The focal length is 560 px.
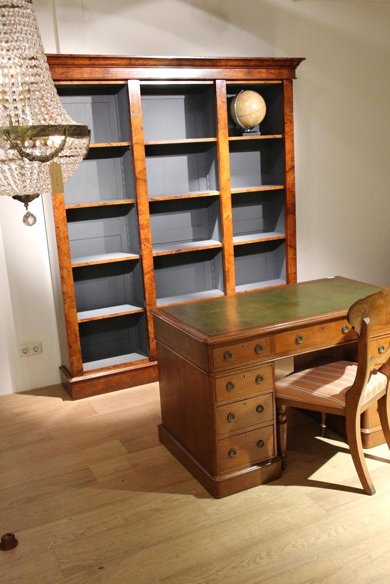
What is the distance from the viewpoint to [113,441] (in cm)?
342

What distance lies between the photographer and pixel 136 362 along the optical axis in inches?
169

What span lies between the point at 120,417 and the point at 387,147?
375cm

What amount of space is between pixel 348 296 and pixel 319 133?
8.02 feet

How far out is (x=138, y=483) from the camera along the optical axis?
9.66 ft

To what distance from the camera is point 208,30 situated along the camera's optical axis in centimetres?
452

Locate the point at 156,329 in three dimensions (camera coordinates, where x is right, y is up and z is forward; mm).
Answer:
(-217, -213, 3146)

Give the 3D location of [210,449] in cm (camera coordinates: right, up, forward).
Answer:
(8, -76, 272)

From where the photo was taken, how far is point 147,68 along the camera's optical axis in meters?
3.98

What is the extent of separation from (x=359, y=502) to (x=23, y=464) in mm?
1850

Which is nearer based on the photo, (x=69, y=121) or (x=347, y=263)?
(x=69, y=121)

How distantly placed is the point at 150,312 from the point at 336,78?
321cm

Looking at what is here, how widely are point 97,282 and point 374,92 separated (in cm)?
321

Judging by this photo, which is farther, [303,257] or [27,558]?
[303,257]

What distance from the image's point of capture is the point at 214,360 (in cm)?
260

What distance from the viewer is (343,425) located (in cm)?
324

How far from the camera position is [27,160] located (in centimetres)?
178

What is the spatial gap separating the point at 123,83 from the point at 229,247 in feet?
4.82

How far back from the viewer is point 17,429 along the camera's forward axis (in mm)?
3666

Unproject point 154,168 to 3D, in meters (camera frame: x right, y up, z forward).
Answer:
(-0.33, 0.98, 4.47)

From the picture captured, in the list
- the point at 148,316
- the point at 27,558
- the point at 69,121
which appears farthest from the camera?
the point at 148,316

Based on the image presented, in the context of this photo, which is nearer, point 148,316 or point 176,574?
point 176,574

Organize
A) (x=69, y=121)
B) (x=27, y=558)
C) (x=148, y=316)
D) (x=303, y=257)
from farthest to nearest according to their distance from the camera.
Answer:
(x=303, y=257) → (x=148, y=316) → (x=27, y=558) → (x=69, y=121)
